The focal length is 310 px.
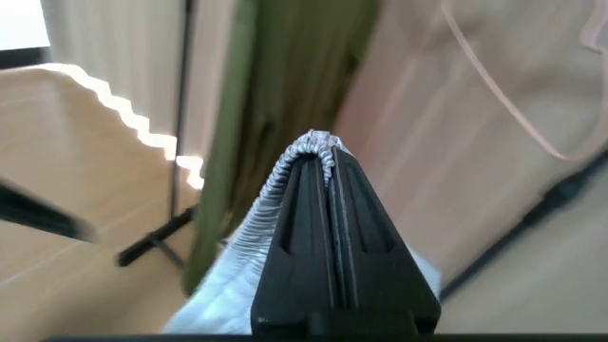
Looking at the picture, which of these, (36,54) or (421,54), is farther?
(36,54)

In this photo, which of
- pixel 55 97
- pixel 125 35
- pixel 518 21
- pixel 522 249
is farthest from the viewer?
pixel 55 97

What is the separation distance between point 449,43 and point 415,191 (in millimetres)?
348

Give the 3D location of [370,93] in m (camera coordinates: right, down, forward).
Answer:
(0.156, -0.181, 0.713)

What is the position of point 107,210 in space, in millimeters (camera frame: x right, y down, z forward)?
(-682, 133, 1070)

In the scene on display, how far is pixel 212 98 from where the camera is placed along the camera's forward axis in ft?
3.327

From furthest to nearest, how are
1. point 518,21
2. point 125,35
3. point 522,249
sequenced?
point 125,35
point 522,249
point 518,21

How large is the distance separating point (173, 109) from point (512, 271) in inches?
45.16

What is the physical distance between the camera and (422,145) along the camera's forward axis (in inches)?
27.95

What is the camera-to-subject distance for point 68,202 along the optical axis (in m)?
1.050

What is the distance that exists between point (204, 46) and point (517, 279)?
3.390 feet

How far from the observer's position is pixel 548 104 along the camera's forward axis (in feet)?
1.810

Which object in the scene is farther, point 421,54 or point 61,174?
point 61,174

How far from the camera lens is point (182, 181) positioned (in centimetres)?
123.8

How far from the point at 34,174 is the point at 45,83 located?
596 mm

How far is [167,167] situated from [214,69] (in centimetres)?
52.8

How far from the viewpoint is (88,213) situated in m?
1.042

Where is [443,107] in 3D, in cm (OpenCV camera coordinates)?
(29.3, -13.5, 64.8)

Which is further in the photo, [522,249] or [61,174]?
[61,174]

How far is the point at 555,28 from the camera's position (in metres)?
0.502

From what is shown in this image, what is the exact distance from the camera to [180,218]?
1.116 metres

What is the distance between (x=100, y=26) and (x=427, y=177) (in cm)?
117.4

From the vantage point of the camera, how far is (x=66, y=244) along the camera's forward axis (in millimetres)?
950
